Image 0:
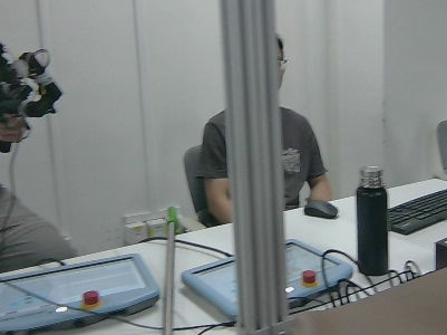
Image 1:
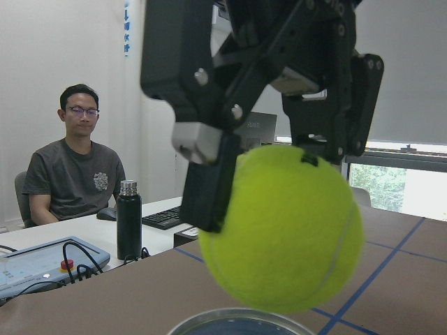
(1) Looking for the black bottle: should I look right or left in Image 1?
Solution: Left
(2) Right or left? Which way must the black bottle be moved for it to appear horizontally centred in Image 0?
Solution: Left
